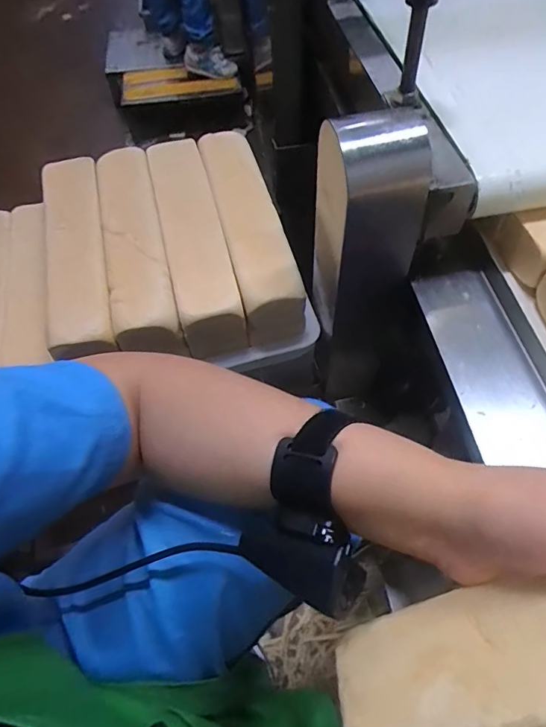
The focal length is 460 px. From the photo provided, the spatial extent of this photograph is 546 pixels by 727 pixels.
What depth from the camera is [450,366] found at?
1.413ft

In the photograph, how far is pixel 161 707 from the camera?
36.4 centimetres

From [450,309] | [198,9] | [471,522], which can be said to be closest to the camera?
[471,522]

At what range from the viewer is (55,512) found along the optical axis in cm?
27.1

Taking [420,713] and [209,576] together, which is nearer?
[420,713]

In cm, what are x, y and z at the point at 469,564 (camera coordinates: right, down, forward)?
(9.3, 9.5, 22.0)

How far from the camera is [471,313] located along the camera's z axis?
461mm

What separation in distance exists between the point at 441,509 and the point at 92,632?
291mm

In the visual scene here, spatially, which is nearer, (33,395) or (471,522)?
(471,522)

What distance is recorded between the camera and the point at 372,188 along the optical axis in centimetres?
39.4

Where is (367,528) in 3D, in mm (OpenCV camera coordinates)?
(51, 88, 249)

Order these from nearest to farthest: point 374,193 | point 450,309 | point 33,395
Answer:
point 33,395
point 374,193
point 450,309

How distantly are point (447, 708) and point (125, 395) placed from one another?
246mm

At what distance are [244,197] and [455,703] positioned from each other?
0.639 metres

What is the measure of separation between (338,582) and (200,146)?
672mm

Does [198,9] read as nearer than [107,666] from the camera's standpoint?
No

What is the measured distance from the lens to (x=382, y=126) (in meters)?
0.396

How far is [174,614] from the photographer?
1.128 feet

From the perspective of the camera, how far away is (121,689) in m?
0.357

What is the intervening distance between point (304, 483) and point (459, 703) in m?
0.116

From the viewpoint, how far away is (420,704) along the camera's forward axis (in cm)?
21.8

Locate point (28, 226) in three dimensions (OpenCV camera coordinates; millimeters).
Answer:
(-388, -219, 728)

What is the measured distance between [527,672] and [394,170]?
35.8cm
